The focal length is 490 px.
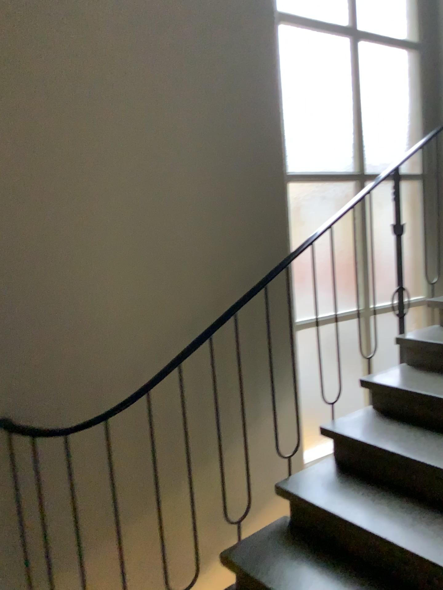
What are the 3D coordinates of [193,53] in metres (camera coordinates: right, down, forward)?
(-0.12, -1.06, 2.18)

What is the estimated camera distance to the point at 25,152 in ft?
5.97

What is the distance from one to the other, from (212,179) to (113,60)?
0.65 m

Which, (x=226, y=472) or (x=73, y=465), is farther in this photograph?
(x=226, y=472)

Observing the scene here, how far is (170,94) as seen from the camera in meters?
2.14

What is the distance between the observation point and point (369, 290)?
3090 mm

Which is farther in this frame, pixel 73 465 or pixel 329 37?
pixel 329 37

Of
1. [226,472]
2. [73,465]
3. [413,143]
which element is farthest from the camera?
[413,143]

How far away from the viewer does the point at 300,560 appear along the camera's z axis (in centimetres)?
183

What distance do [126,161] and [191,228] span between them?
1.34 ft

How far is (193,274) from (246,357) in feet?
1.66

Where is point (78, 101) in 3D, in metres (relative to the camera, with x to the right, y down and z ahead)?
(-0.56, -0.74, 1.92)

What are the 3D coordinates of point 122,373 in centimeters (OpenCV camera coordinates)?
(-42, 36, 208)

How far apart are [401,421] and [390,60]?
238 cm

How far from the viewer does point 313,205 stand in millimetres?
2926

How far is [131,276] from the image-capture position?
2.08m

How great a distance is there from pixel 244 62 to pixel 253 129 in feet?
1.02

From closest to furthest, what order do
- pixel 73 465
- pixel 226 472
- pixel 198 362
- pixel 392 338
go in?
pixel 73 465, pixel 198 362, pixel 226 472, pixel 392 338

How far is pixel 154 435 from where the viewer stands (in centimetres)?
219

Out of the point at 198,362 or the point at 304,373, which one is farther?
the point at 304,373

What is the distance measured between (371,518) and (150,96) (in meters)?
1.90

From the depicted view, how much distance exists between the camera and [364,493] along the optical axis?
1.98 meters

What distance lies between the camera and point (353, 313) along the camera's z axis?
297 cm
